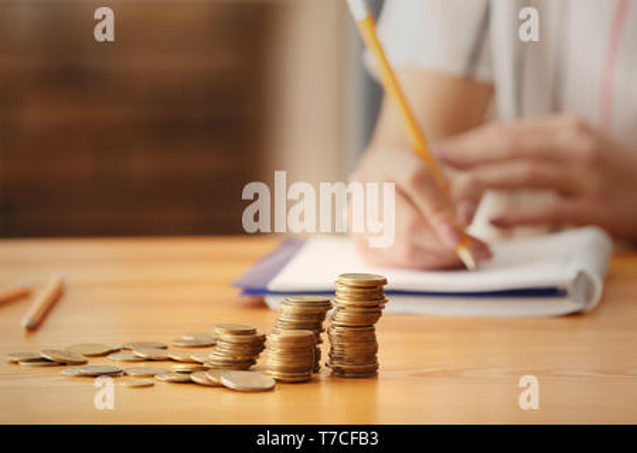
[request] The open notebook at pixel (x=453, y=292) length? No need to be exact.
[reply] 9 inches
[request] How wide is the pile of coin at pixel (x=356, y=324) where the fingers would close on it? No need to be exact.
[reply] 1 inch
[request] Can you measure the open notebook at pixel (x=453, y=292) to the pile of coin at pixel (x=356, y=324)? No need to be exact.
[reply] 7 inches
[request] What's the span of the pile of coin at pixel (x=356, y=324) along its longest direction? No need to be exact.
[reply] 2 inches
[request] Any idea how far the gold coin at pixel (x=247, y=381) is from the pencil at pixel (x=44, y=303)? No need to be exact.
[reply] 9 inches
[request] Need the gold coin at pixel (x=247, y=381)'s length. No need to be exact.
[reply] 1 inch
